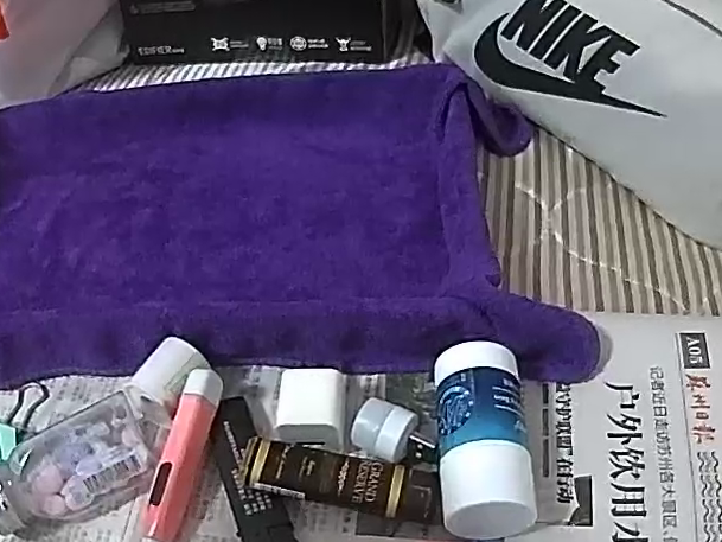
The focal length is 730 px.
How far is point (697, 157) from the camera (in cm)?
35.5
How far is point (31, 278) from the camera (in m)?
0.369
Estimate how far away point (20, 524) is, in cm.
26.9
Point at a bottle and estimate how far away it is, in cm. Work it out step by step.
Position in the image: (480, 422)
Edge pixels: (438, 444), (528, 439)
Size in pixels = √((528 - 438)² + (444 - 439)²) = 90 px
True size ≈ 3.5 cm
Distance from the camera = focal length × true size / size in pixels = 730 × 3.5 / 90 = 28.4 cm
